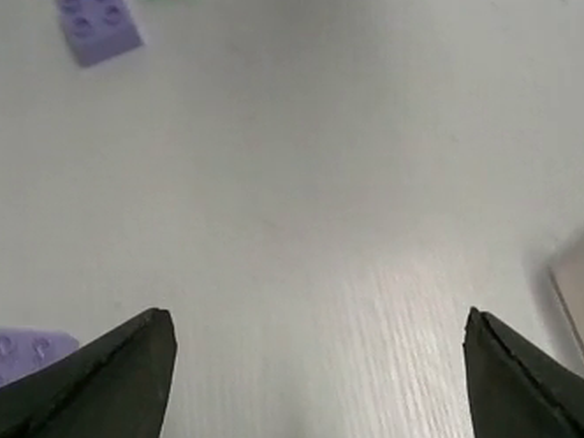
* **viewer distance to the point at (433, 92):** 0.353 meters
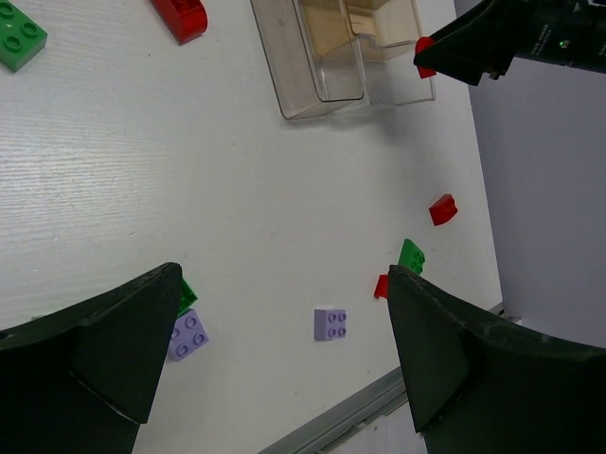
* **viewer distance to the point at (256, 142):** 0.394 meters
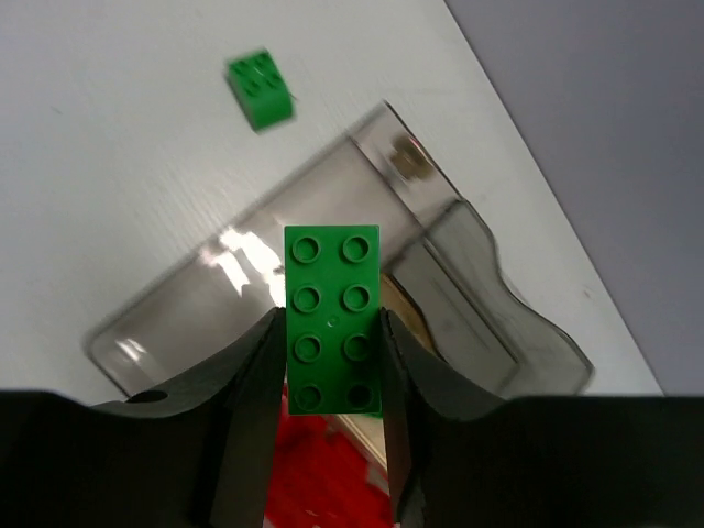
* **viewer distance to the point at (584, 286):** 0.389 meters
